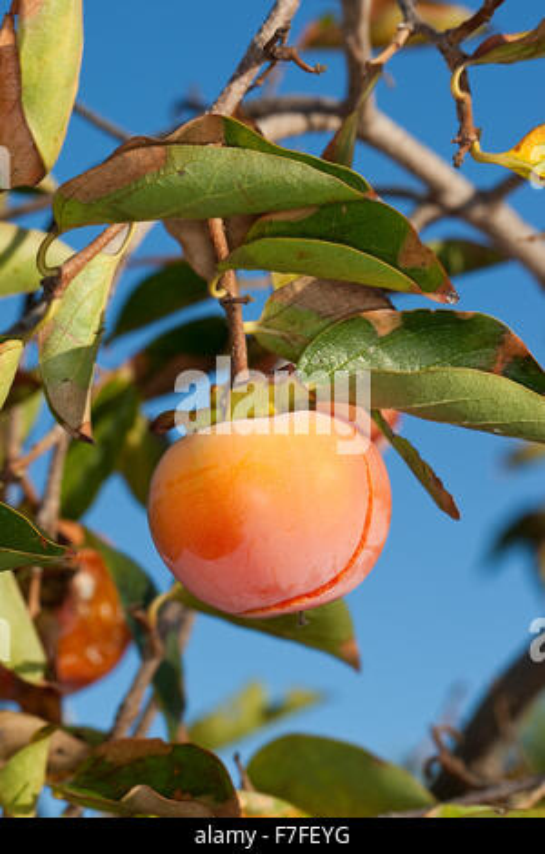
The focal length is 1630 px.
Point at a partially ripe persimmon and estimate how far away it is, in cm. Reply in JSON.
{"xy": [271, 513], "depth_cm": 48.0}
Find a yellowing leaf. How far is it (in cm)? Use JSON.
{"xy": [77, 342], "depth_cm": 49.6}
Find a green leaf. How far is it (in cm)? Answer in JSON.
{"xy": [202, 178], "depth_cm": 45.2}
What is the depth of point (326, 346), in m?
0.481
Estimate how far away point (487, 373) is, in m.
0.471
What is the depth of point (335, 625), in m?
0.652
